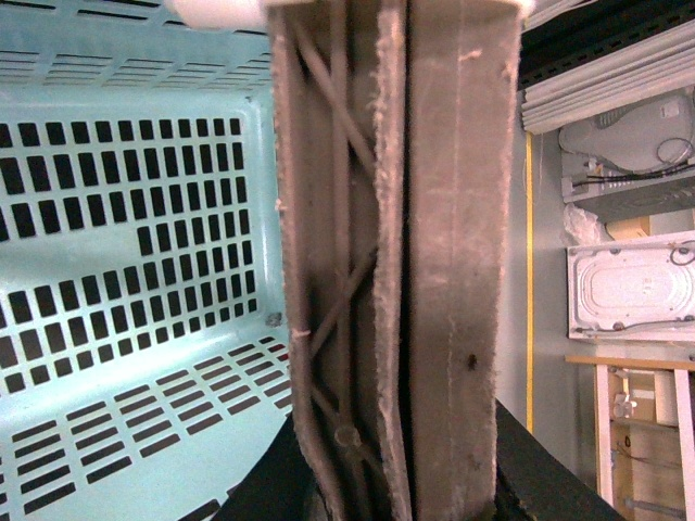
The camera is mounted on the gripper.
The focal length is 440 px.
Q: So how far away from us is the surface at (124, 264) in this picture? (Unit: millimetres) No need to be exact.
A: approx. 306 mm
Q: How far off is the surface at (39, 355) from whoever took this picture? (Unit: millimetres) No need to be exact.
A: approx. 285 mm
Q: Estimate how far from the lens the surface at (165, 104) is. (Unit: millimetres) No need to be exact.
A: approx. 296 mm
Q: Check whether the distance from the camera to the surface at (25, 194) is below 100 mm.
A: no
